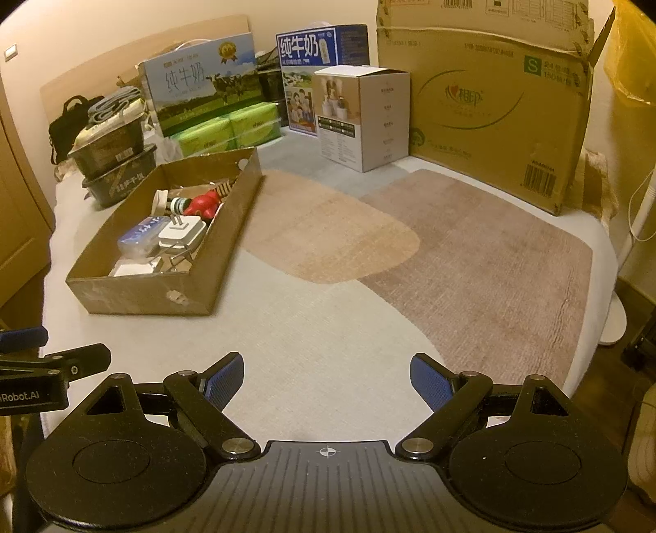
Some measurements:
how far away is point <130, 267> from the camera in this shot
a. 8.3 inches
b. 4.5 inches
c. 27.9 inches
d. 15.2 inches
d.
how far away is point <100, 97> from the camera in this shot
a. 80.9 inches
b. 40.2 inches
b.
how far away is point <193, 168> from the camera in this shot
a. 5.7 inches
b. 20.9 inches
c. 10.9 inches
b.
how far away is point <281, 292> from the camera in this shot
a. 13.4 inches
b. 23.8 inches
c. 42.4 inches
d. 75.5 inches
a.
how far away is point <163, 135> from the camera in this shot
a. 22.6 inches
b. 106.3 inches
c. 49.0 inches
a.
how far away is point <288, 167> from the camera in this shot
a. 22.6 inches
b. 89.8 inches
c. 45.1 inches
a.
